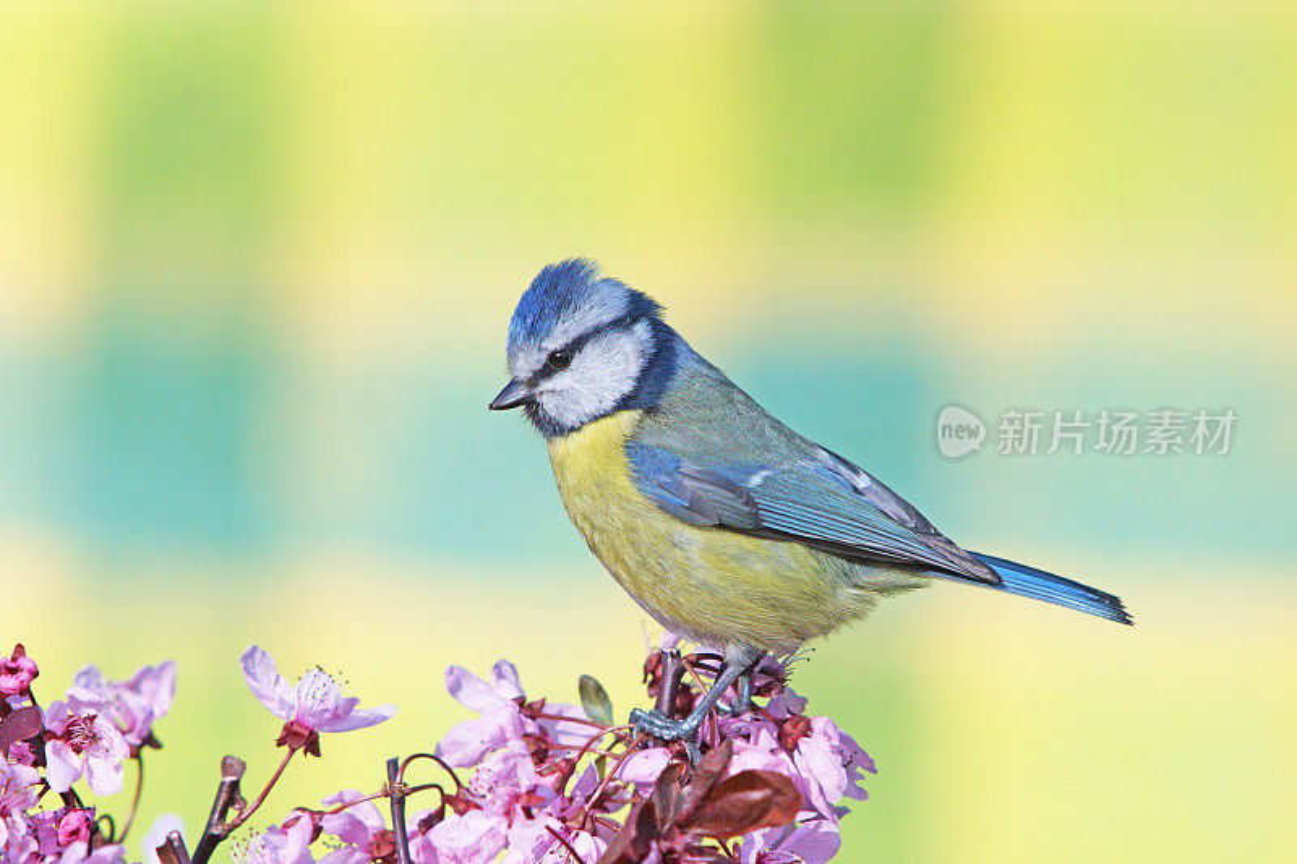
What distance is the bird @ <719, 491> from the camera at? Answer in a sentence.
Along the camera's viewing axis, the bird @ <719, 491> is 31.5 cm out.
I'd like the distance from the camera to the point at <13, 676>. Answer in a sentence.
The point at <13, 676> lies at roughly 22.3 cm from the camera.
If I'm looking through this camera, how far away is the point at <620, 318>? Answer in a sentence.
Along the camera's viewing axis, the point at <620, 318> is 32.1 cm out.
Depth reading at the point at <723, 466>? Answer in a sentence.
The distance from the camera to the point at <723, 466> is 31.8 cm.
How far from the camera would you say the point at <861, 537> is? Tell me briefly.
The depth at the point at <861, 537> is 31.2 cm.
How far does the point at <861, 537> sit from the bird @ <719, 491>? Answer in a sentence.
Going straight from the bird @ <719, 491> to the point at <861, 537> covers 2.4 cm.
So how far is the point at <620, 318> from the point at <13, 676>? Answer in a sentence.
Measured in 3D, the distance from the point at <620, 318> to the point at <13, 676> is 12.8 cm.
